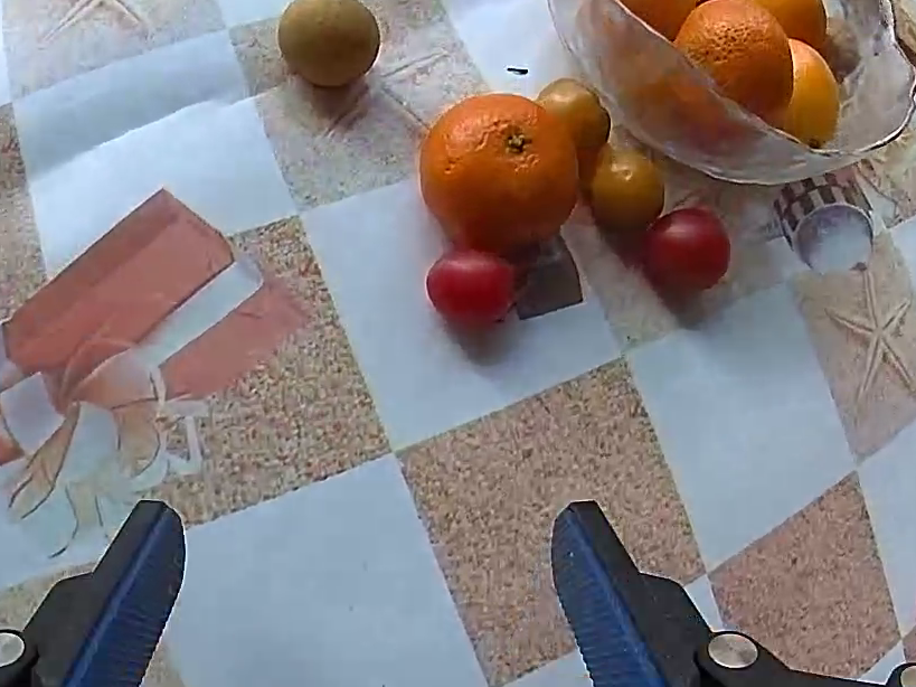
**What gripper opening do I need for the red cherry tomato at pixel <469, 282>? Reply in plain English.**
The width of the red cherry tomato at pixel <469, 282> is 2.0 centimeters.

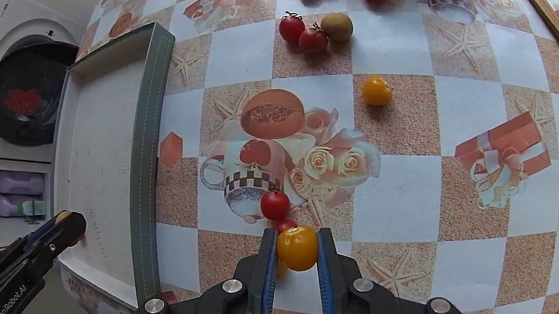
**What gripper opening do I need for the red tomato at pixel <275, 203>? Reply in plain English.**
The width of the red tomato at pixel <275, 203> is 2.1 centimeters.

